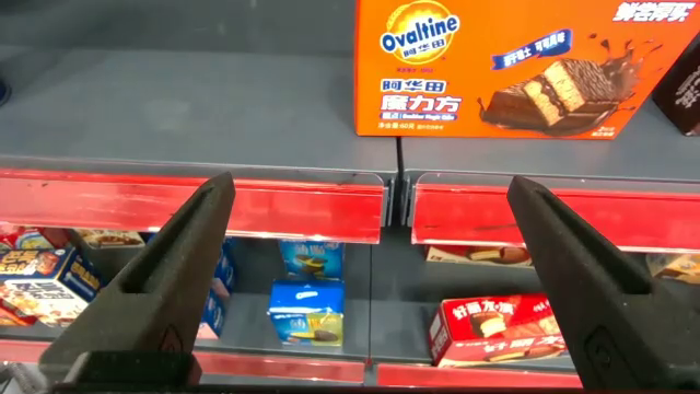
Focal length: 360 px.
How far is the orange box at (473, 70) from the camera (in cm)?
20.6
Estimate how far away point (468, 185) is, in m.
0.223
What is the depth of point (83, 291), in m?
0.502
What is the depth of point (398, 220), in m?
0.240
